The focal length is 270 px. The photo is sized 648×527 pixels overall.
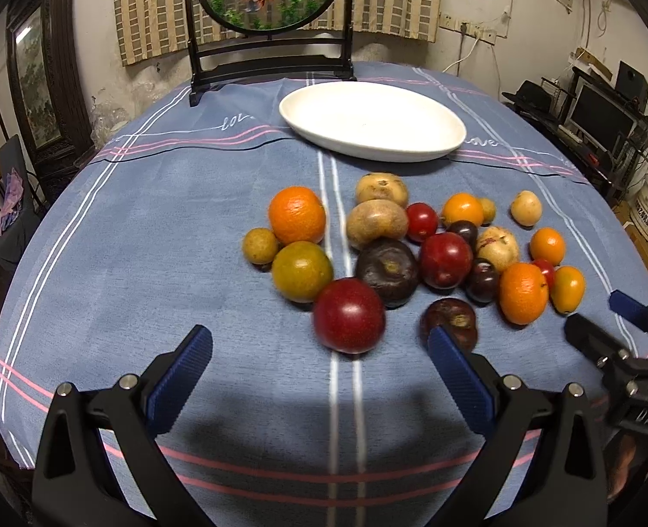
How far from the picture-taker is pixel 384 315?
136 mm

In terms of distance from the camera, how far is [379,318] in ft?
0.432

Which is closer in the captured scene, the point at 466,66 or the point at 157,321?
the point at 157,321

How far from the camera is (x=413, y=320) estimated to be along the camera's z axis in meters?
0.165

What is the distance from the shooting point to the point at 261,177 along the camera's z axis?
25.2cm

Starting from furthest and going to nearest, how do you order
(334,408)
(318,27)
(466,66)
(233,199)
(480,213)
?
1. (466,66)
2. (318,27)
3. (233,199)
4. (480,213)
5. (334,408)

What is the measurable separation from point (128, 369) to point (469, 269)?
239mm

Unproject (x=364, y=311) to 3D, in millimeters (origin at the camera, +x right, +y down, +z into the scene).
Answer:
(20, 24, 129)

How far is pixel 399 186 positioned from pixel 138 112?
1490 mm

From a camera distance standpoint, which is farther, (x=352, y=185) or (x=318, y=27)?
(x=318, y=27)

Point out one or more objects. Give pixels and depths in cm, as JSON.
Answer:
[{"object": "red plum", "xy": [349, 315], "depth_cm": 12.9}, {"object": "white plate", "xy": [374, 121], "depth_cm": 33.5}, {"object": "blue-clothed table", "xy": [147, 236], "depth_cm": 20.2}]

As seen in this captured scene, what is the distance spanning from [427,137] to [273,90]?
0.305 meters

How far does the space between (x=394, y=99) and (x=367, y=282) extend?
1.213 ft

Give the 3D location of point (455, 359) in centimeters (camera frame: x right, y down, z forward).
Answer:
(4.8, 3.6, 8.4)

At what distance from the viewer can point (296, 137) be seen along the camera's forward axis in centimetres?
28.0

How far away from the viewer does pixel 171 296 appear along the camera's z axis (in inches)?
6.64

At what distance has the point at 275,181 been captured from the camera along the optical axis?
0.248 m

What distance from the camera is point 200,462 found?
0.101 metres
